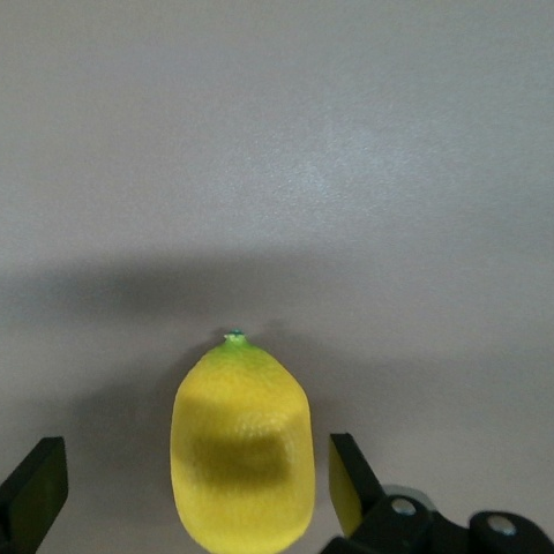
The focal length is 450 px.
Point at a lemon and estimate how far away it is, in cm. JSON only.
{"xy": [241, 433], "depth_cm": 16.2}
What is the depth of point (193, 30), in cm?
19.8
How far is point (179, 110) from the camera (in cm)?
20.2
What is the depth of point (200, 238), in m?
0.208
